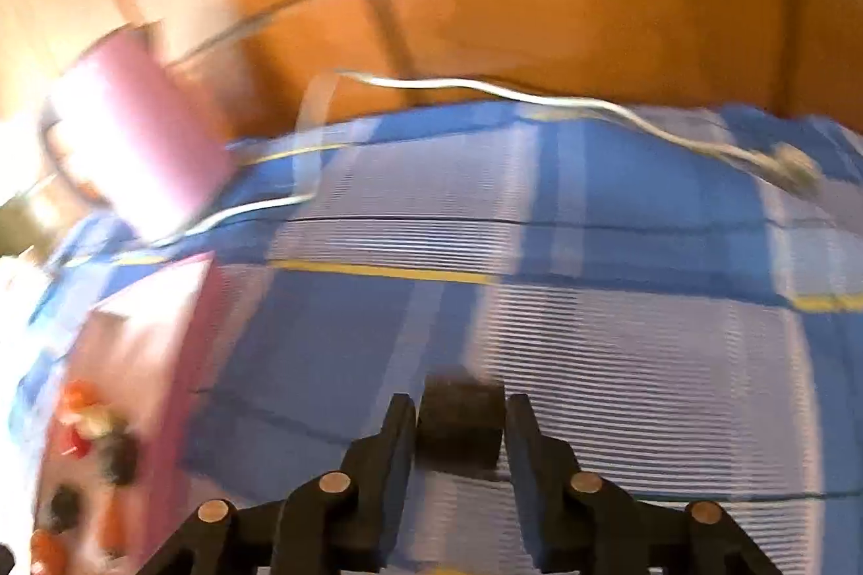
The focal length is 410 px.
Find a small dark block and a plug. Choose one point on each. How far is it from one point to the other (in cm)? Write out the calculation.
Small dark block: at (460, 423), depth ≈ 11.1 cm
Plug: at (790, 166), depth ≈ 20.4 cm
Difference across the image ≈ 26.6 cm
Depth difference = 20.4 − 11.1 = 9.3 cm
Total distance = √(difference across the image² + depth difference²) = √(26.6² + 9.3²) = 28.2 cm
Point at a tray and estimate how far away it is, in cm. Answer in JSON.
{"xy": [170, 365], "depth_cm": 20.3}
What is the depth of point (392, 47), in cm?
35.0
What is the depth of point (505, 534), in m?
0.144
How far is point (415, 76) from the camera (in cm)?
37.2
